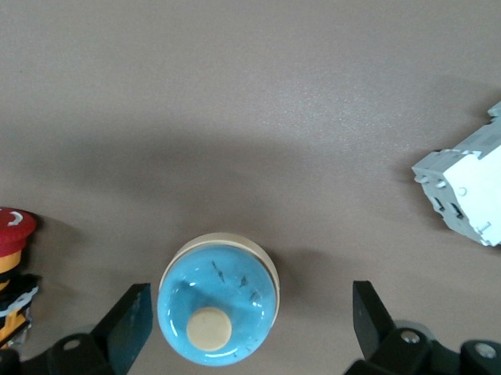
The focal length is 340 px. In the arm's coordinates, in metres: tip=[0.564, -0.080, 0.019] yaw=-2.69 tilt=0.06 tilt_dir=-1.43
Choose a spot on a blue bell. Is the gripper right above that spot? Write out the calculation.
Blue bell: at (218, 300)
Where the gripper would land: (251, 288)
Offset right in the picture ≈ -0.015 m
Offset up in the picture ≈ -0.002 m
Picture right, in the arm's axes = (cos(yaw), sin(yaw)) = (cos(-2.69), sin(-2.69)) = (-0.900, -0.436)
Picture up, in the arm's axes = (-sin(yaw), cos(yaw)) = (0.436, -0.900)
Move = offset right · picture right + offset up · picture up = -0.015 · (-0.900, -0.436) + (-0.002) · (0.436, -0.900) = (0.013, 0.008) m
New position = tip + move = (0.564, -0.080) + (0.013, 0.008) = (0.577, -0.072) m
Length of the move = √(0.013² + 0.008²) = 0.015 m
Lined up (within 0.02 m)? 0.015 < 0.02, so yes
